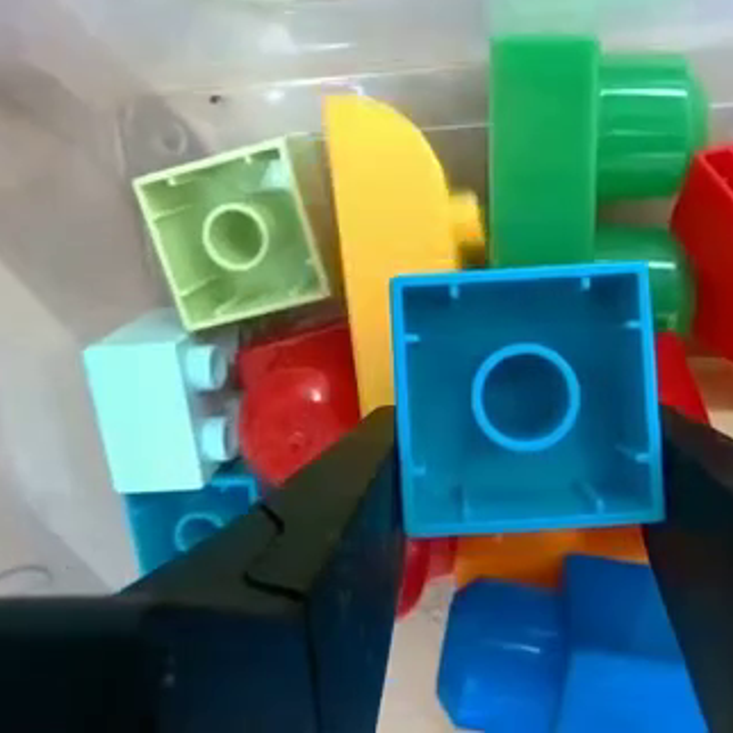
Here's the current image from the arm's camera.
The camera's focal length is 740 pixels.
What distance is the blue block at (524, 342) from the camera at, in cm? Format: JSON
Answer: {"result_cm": 9.6}
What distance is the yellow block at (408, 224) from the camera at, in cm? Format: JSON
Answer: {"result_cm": 13.2}
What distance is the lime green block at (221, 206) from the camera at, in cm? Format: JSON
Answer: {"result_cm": 14.8}
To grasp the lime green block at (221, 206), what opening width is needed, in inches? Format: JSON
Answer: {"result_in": 1.2}
